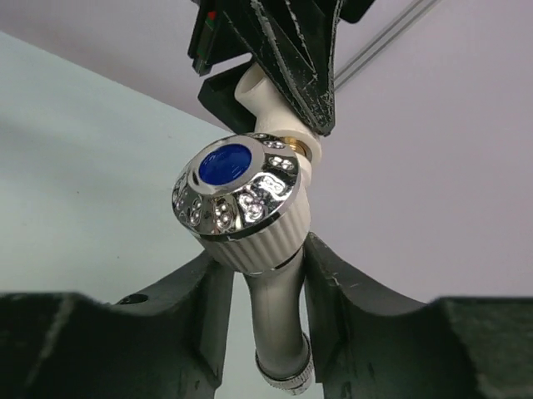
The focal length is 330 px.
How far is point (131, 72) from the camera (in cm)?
69.4
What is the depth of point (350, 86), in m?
0.855
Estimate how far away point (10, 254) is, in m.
0.367
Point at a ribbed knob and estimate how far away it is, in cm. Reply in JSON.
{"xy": [239, 195], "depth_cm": 9.1}
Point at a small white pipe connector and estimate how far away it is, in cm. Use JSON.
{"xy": [258, 95], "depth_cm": 17.7}
